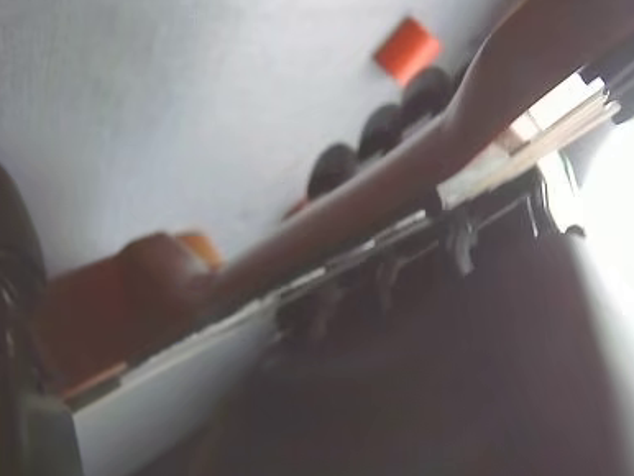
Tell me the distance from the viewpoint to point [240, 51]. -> 203 mm, roughly.
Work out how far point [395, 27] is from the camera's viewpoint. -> It's roughly 266 mm from the lens.
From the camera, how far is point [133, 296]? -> The camera is 151 mm from point [133, 296].
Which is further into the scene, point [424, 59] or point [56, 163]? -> I'd go with point [424, 59].
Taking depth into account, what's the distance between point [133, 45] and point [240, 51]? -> It comes to 47 mm.
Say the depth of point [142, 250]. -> Somewhere near 157 mm.
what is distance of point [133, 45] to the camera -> Roughly 167 mm.
